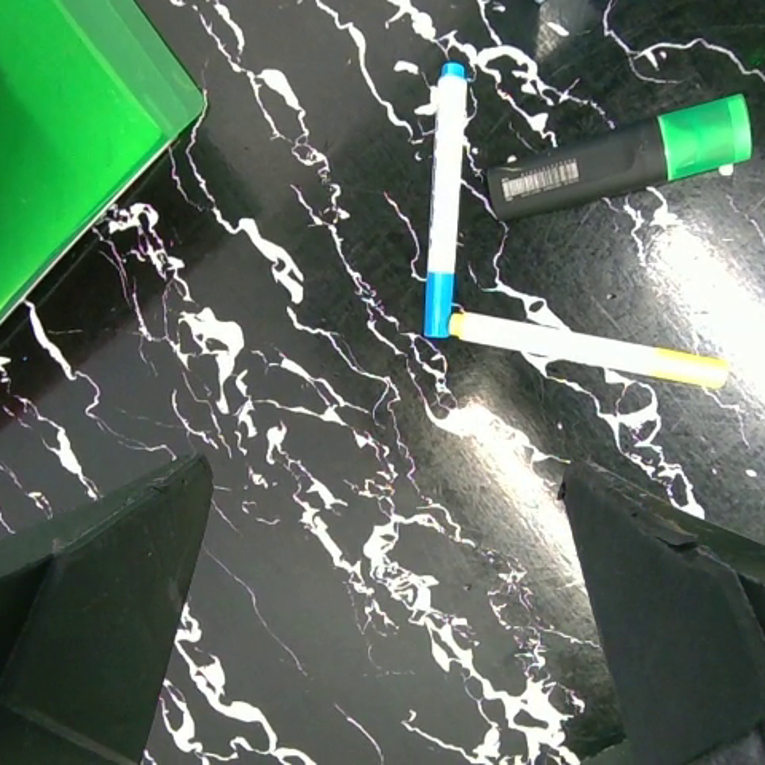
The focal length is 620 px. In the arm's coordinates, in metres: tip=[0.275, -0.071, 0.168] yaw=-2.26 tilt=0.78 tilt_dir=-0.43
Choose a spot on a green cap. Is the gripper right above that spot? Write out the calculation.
Green cap: at (706, 136)
Spot straight below the gripper: (473, 390)
Gap right in the image: about 0.094 m
Gap up in the image: about 0.109 m
Image right, in the arm's axes = (cos(yaw), sin(yaw)) = (cos(-2.26), sin(-2.26)) = (-0.636, -0.772)
Image up, in the arm's axes = (-sin(yaw), cos(yaw)) = (0.772, -0.636)
Move = gap right * image right + gap up * image up = 0.094 * (-0.636, -0.772) + 0.109 * (0.772, -0.636) = (0.024, -0.142) m
New position = tip + move = (0.275, -0.071) + (0.024, -0.142) = (0.299, -0.213) m
Length of the move = sqrt(0.024^2 + (-0.142)^2) = 0.144 m
Lined up (within 0.02 m)? 0.144 >= 0.02, so no
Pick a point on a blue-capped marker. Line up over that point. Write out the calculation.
Blue-capped marker: at (451, 88)
Spot straight below the gripper: (473, 390)
Gap right in the image: about -0.011 m
Gap up in the image: about 0.137 m
Image right, in the arm's axes = (cos(yaw), sin(yaw)) = (cos(-2.26), sin(-2.26)) = (-0.636, -0.772)
Image up, in the arm's axes = (-sin(yaw), cos(yaw)) = (0.772, -0.636)
Move = gap right * image right + gap up * image up = -0.011 * (-0.636, -0.772) + 0.137 * (0.772, -0.636) = (0.113, -0.079) m
New position = tip + move = (0.275, -0.071) + (0.113, -0.079) = (0.388, -0.150) m
Length of the move = sqrt(0.113^2 + (-0.079)^2) = 0.138 m
Lined up before moving (within 0.02 m)? 0.138 >= 0.02, so no
